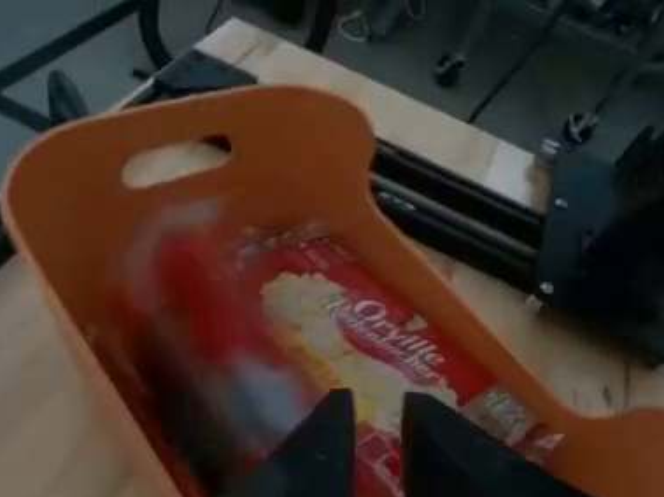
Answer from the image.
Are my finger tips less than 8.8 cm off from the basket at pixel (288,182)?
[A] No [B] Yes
[A] No
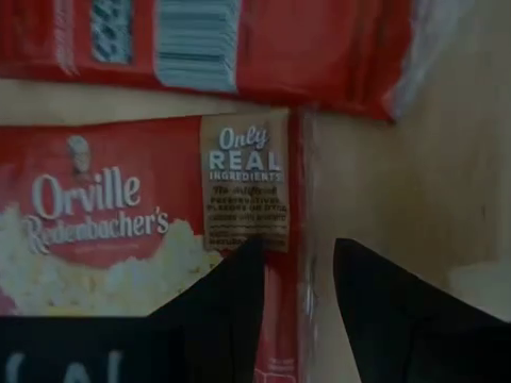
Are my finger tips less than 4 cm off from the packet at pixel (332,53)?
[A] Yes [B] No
[B] No
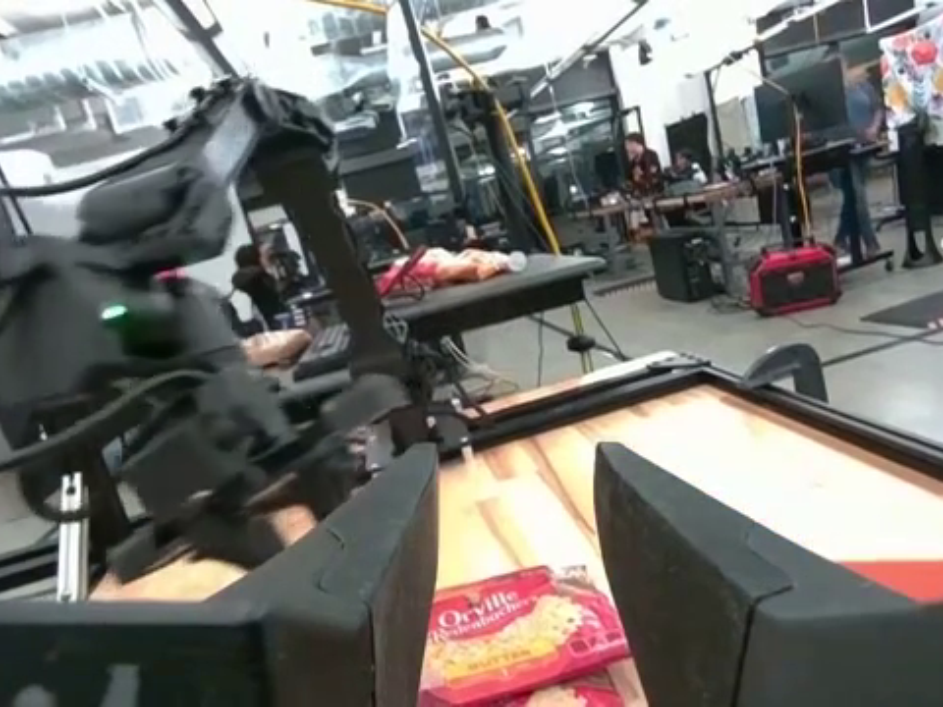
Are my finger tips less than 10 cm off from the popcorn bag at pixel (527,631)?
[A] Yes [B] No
[B] No
